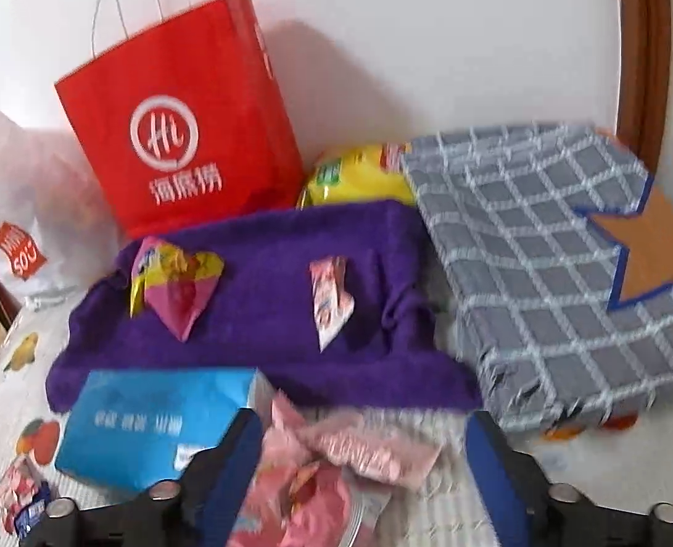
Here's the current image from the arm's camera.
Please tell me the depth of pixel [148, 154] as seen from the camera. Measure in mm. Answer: 371 mm.
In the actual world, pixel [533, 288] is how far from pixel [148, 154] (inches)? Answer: 15.6 in.
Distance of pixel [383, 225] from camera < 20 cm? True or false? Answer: False.
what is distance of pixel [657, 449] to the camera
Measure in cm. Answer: 16.2 cm.
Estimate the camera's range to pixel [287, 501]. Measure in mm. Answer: 160 mm.
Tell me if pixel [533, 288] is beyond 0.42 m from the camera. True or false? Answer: False.
